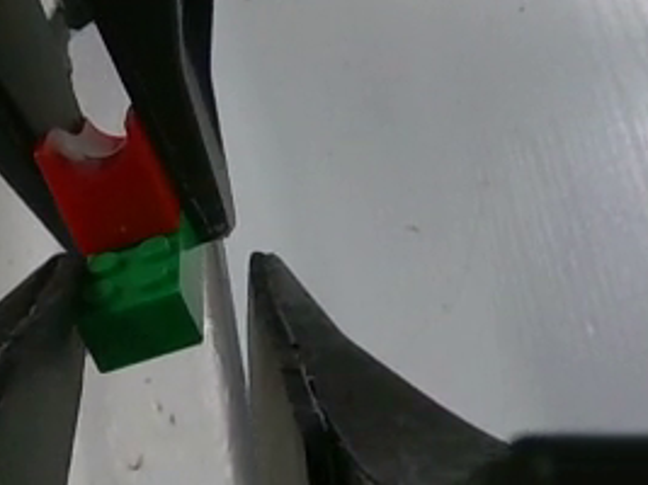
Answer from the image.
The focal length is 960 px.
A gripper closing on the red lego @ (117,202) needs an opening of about 1.6 cm.
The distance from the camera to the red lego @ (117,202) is 14.2 cm.
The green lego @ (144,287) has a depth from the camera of 13.4 cm.
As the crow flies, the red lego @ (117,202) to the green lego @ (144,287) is 1.5 cm.
